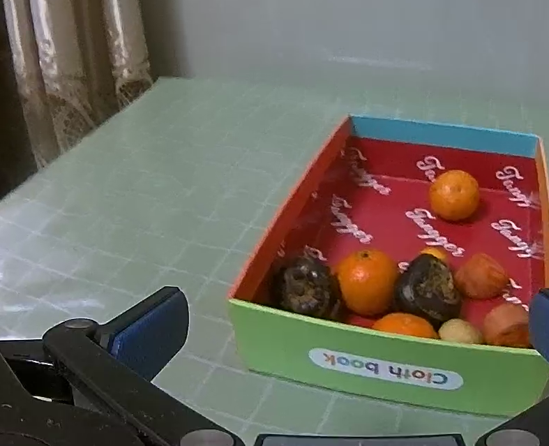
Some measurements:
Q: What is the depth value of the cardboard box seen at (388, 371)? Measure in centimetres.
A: It's roughly 25.1 cm from the lens.
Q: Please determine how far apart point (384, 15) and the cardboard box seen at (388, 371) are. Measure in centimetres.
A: Roughly 49.9 cm.
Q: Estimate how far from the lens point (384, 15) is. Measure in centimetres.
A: It's about 61.0 cm away.
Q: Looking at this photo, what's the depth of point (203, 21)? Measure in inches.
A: 28.6 in or so.
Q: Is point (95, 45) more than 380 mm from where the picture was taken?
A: Yes.
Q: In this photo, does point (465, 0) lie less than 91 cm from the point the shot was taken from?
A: Yes.
